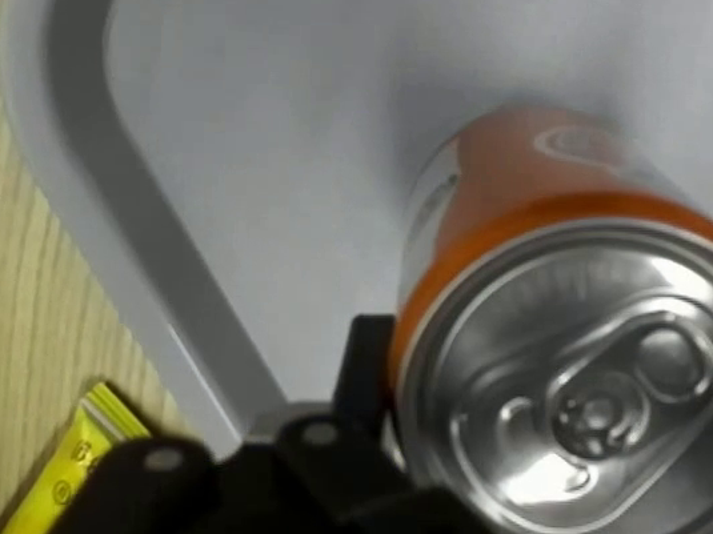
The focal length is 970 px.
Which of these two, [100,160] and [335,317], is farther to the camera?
[335,317]

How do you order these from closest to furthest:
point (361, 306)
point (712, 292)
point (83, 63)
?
point (712, 292) → point (83, 63) → point (361, 306)

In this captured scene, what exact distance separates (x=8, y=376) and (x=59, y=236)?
4.4cm

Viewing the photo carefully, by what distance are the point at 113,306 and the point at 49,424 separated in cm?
5.3

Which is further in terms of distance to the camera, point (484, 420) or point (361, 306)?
point (361, 306)

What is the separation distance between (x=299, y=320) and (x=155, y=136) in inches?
2.36

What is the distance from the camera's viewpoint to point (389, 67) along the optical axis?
0.234 metres

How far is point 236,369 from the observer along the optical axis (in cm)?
25.4

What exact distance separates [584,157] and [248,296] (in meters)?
0.116

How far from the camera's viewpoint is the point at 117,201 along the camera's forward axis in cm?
23.6

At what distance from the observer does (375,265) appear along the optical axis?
9.92 inches

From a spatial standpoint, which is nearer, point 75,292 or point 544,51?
point 544,51

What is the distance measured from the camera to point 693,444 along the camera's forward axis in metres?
0.138

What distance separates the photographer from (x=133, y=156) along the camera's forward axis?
24.1 cm

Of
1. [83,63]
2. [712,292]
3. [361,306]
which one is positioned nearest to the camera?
[712,292]

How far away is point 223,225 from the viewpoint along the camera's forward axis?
9.78 inches

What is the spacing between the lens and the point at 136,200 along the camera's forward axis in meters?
0.239

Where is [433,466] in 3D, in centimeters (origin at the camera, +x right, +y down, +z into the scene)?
(1.1, 2.9, 14.2)

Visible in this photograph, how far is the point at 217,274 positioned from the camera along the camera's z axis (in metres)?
0.253

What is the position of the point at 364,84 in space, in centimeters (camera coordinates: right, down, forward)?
(0.2, -4.4, 23.6)

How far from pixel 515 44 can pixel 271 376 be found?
0.352 ft

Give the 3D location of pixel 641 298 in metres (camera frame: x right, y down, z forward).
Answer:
(0.040, 0.004, 0.136)
